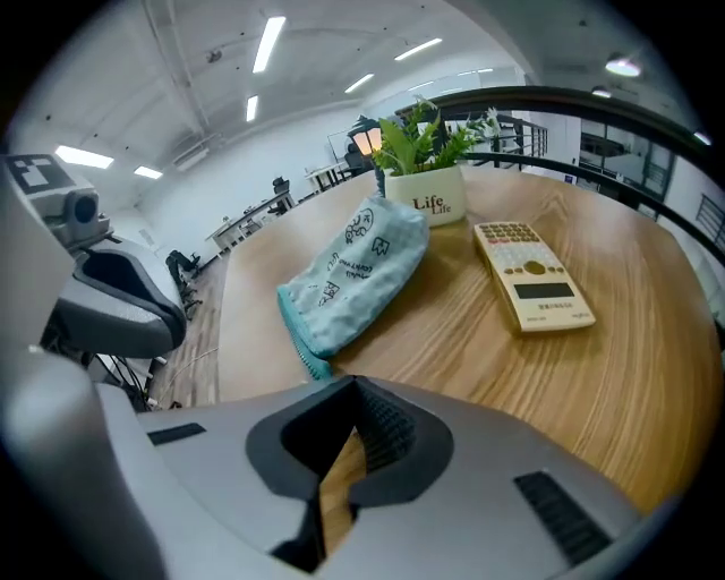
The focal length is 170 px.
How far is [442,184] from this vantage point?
0.188m

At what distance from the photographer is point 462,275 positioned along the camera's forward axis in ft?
0.497

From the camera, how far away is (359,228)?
17.8cm

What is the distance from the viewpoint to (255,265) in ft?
1.106

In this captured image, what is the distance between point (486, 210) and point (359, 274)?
0.238 meters

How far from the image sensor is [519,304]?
9.9 cm

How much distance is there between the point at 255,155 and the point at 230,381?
5102mm

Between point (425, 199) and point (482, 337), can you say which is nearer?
point (482, 337)

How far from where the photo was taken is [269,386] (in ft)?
0.431

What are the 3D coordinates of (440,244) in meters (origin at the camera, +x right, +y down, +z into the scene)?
(0.097, -0.059, 0.196)

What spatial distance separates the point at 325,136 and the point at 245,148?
81.91 inches

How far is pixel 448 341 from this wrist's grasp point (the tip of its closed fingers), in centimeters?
7.3

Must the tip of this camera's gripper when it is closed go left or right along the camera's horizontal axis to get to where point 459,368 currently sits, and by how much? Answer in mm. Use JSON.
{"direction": "right", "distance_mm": 72}

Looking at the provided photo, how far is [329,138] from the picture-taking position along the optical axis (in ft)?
11.980

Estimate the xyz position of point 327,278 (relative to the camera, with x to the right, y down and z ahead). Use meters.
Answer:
(-0.039, -0.015, 0.192)

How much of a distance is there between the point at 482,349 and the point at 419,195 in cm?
19.4

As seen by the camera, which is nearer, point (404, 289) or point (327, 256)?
point (404, 289)

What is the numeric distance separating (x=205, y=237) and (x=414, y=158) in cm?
501.1

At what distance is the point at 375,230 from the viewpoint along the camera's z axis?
16.2 centimetres

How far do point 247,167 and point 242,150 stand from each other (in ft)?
1.528

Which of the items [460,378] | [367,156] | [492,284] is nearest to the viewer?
[460,378]

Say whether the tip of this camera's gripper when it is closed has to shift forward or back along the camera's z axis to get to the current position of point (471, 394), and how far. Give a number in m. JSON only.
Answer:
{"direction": "back", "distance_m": 0.021}

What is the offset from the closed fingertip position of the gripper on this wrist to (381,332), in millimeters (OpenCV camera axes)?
(23, -19, 32)

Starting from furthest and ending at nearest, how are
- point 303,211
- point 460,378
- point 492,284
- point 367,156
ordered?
point 303,211, point 367,156, point 492,284, point 460,378

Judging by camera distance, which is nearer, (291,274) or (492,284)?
(492,284)

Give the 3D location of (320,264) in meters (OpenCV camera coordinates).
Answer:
(-0.056, -0.036, 0.224)

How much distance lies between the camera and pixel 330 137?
3650 mm
